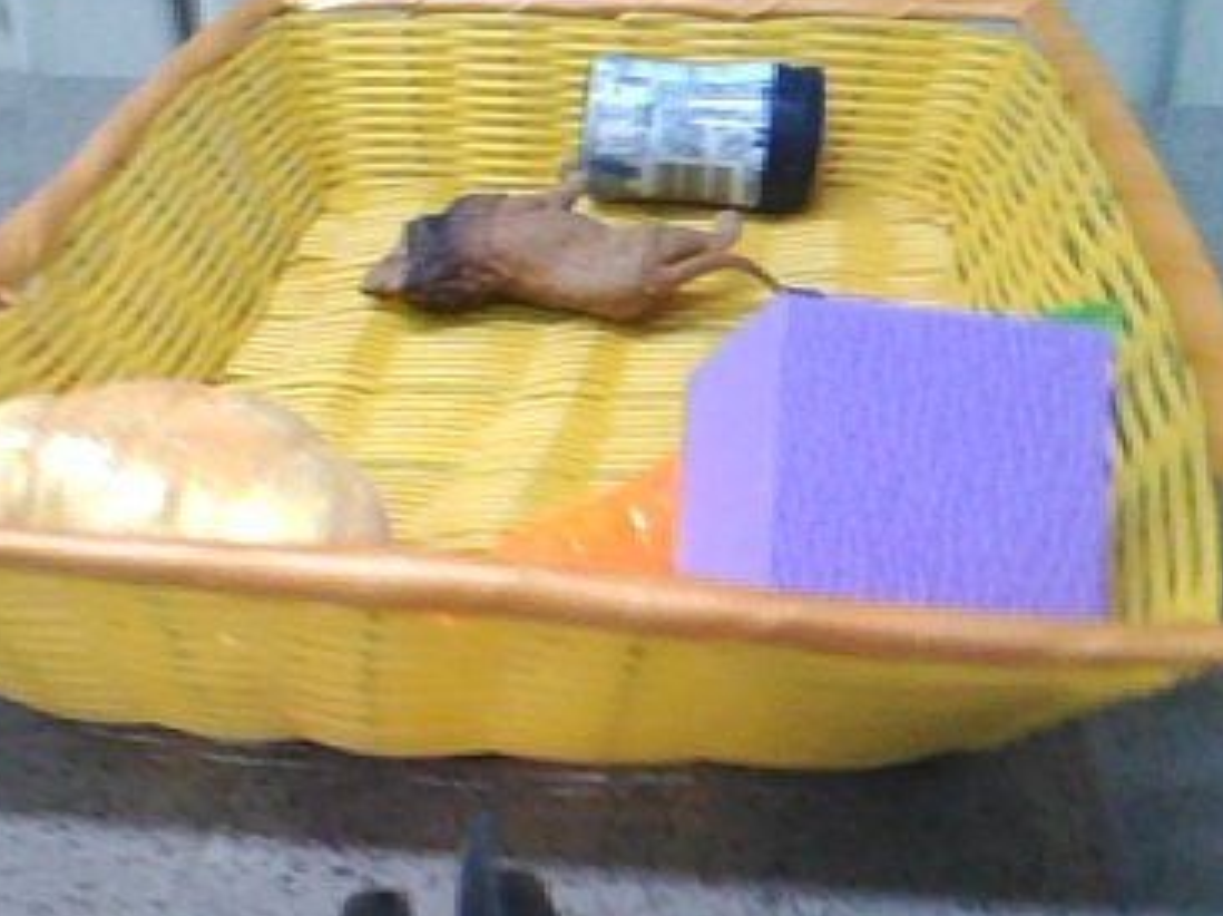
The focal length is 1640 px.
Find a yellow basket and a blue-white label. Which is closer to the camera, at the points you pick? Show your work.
Yellow basket: pixel (462, 650), depth ≈ 28.0 cm
Blue-white label: pixel (703, 132), depth ≈ 53.9 cm
Comparison: 28.0 < 53.9
Answer: yellow basket
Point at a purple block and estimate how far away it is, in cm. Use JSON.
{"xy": [903, 449], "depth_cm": 28.4}
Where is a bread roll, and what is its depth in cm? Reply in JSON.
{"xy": [145, 466], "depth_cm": 32.6}
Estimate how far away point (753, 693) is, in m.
0.281
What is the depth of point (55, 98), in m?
0.755
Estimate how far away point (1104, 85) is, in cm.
46.7
